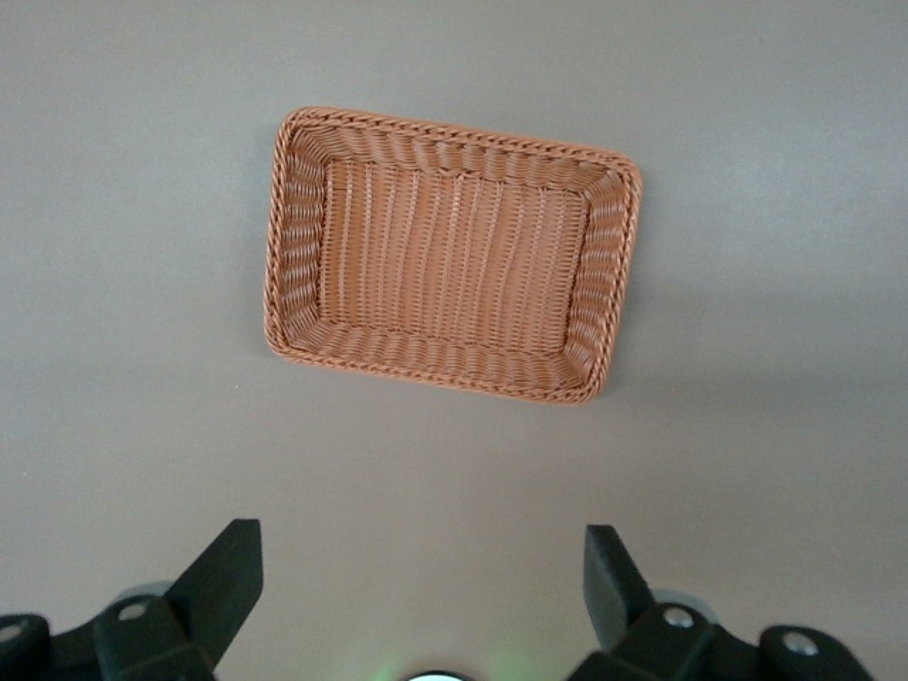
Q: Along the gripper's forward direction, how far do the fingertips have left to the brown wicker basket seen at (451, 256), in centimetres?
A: 42.6
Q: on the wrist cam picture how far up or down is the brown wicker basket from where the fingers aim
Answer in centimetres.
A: 12.0 up
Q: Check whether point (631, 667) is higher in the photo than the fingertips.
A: no
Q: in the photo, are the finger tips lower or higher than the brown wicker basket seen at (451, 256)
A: lower
